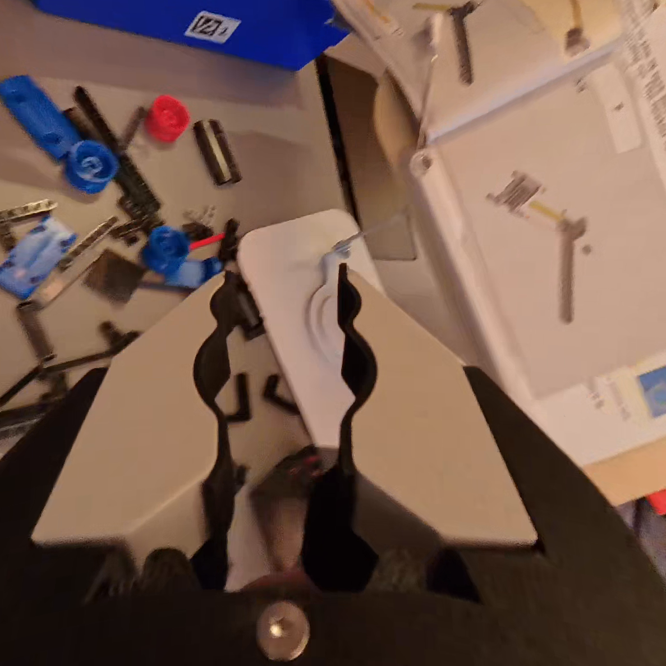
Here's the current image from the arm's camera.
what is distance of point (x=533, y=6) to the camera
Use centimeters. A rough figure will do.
28 centimeters

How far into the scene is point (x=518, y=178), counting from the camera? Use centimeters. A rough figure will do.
29 centimeters

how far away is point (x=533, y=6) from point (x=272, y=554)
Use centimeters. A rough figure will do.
40 centimeters

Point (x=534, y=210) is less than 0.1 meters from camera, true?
no

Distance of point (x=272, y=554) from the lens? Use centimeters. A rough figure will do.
35 centimeters

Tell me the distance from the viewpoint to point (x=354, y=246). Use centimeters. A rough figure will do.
49 centimeters

